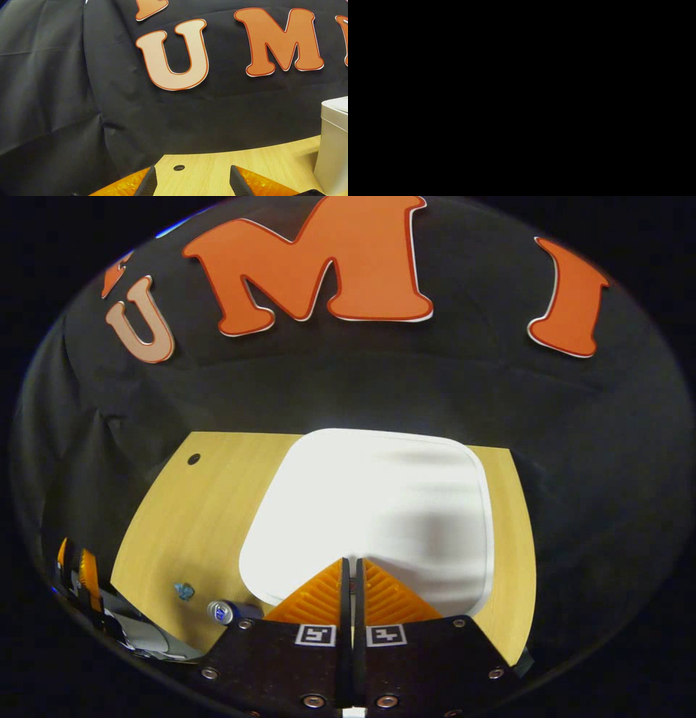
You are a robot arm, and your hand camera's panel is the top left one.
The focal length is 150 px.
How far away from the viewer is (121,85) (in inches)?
27.04

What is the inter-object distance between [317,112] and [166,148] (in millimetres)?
767

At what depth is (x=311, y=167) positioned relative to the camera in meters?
0.32

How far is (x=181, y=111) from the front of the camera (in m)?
0.67

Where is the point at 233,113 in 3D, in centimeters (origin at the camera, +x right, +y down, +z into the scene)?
(25.1, 7.5, 59.5)

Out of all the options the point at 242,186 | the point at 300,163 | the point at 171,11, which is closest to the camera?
the point at 242,186

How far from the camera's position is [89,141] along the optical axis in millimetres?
588

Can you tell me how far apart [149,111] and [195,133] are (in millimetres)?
251

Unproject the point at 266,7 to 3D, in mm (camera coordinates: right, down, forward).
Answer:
(353, -422, 410)

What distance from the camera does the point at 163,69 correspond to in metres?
0.63

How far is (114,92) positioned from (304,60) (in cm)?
83.8

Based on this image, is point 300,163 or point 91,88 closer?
point 300,163

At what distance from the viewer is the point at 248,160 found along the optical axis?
54.1cm

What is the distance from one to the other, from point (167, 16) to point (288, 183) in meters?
0.88

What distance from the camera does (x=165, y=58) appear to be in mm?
618

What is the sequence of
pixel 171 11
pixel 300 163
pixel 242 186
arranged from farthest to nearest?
pixel 171 11 → pixel 300 163 → pixel 242 186

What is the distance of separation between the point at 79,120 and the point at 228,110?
0.66 m

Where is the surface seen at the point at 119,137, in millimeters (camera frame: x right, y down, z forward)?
(-279, 222, 700)

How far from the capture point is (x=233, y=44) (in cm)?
52.3

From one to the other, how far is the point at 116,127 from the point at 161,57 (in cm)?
43.4

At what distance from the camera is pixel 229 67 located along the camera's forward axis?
1.807 feet

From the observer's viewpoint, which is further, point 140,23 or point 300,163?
point 140,23
